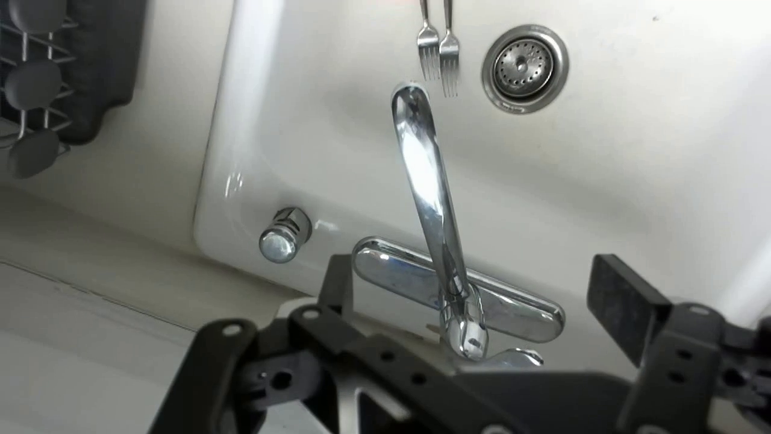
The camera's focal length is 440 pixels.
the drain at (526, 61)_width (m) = 0.110
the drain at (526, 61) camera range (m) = 0.594
